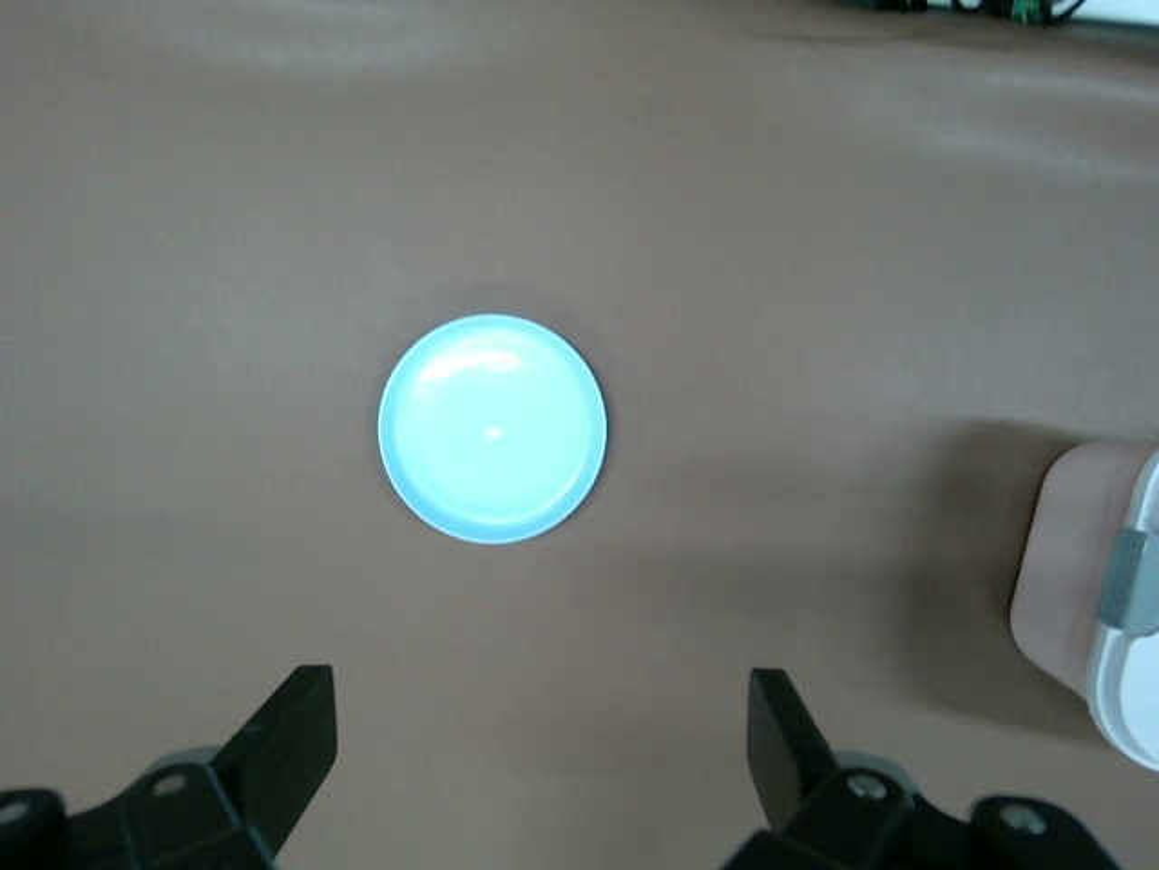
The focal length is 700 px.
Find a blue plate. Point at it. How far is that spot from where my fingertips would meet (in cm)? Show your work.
Where the fingertips would meet: at (541, 708), depth ~ 16.4 cm
Blue plate: at (493, 417), depth ~ 58.3 cm
Ahead = object depth - fingertip depth = 58.3 - 16.4 = 41.9 cm
Right of the fingertips ~ -6.6 cm
Down from the fingertips ~ -8.3 cm
Total distance = sqrt(ahead**2 + right**2 + down**2) = sqrt(41.9**2 + (-6.6)**2 + (-8.3)**2) = 43.2 cm
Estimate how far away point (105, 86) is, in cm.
57.4
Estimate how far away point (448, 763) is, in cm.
60.5
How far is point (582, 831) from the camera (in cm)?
60.9
